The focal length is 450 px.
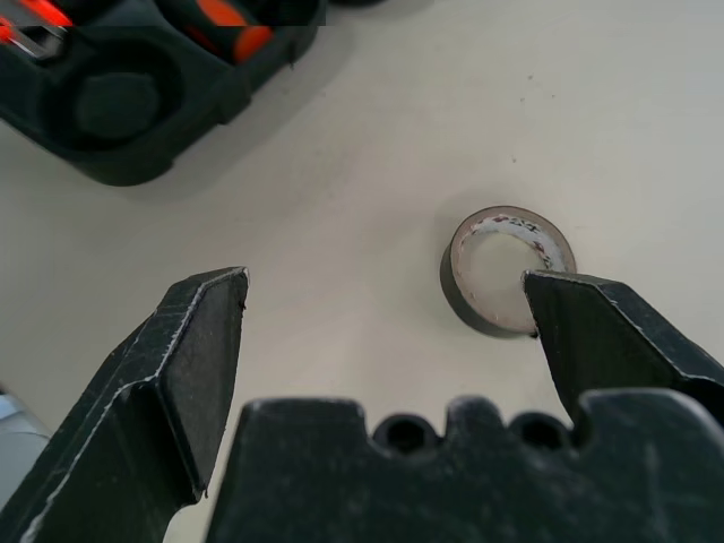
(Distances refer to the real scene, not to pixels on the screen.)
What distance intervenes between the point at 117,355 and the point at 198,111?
0.486ft

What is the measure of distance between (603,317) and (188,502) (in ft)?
0.239

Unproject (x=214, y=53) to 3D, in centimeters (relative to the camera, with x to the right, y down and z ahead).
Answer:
(-6.6, -9.7, 20.5)

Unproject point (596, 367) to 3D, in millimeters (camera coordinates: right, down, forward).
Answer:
(41, 17, 77)

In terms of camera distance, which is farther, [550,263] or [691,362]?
[550,263]

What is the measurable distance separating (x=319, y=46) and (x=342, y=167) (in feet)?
0.227

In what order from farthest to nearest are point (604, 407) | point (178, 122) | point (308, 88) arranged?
point (308, 88) → point (178, 122) → point (604, 407)

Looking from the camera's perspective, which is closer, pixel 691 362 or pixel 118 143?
pixel 691 362

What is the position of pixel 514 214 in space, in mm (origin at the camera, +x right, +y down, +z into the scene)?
(67, -23, 195)

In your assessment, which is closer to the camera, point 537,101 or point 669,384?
point 669,384

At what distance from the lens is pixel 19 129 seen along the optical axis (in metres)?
0.179

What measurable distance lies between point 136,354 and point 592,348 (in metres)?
0.073

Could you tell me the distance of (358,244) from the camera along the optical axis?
0.195 metres

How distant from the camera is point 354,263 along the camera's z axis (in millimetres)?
192

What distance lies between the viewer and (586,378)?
81mm

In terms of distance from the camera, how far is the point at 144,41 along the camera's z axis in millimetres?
199

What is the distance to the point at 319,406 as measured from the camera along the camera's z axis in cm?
5.4

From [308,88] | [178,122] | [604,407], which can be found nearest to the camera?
[604,407]

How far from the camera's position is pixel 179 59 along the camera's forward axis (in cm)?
19.4

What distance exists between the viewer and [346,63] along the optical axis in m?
0.222

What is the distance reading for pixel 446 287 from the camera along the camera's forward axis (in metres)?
0.192

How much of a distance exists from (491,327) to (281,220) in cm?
10.0

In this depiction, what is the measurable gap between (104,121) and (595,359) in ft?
0.668
